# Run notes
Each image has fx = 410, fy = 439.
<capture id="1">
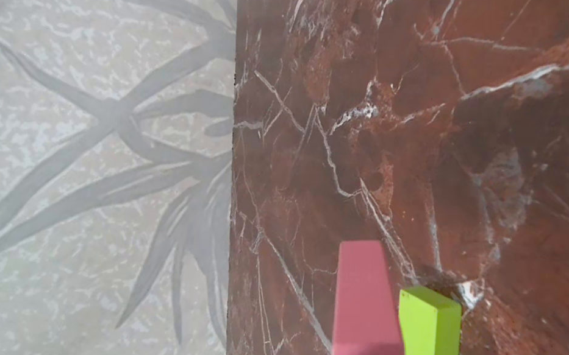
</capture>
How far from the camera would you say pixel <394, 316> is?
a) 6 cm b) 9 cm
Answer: b) 9 cm
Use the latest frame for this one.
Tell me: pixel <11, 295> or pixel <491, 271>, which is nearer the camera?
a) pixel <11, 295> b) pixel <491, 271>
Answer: b) pixel <491, 271>
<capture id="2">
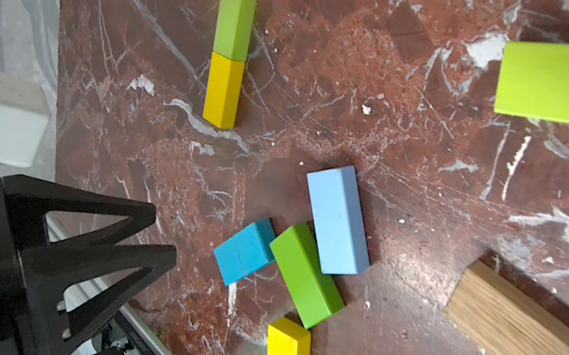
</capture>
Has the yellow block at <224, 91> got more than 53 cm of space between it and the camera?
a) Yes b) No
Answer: b) No
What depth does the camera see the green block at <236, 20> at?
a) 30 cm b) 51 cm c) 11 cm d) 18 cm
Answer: a) 30 cm
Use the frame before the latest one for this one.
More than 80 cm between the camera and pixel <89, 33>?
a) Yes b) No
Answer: b) No
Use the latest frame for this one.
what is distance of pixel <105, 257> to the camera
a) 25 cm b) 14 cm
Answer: a) 25 cm
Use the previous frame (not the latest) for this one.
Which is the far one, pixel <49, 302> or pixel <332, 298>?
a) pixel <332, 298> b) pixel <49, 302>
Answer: b) pixel <49, 302>
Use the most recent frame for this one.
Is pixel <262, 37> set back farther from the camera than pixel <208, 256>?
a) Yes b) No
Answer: b) No
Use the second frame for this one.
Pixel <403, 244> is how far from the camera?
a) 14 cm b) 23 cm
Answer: b) 23 cm
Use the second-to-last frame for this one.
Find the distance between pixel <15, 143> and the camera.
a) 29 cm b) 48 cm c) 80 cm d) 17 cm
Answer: b) 48 cm
